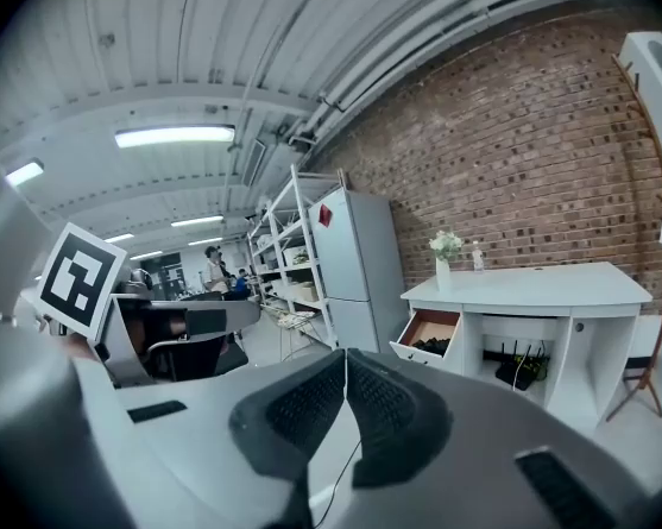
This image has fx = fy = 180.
Given the spot at 489,201 and the spot at 384,190, return the one closer to the camera. Answer: spot at 489,201
the spot at 364,420 further from lens than the spot at 329,323
Write 1 for yes and 0 for no. Answer: 0
Could you check which is nearer to the camera, the spot at 311,150 or the spot at 317,134? Answer: spot at 317,134
Work out how far the spot at 325,118 is from the camera's viewpoint. [centimeters] No need to be exact. Leave out the unit. Answer: 165
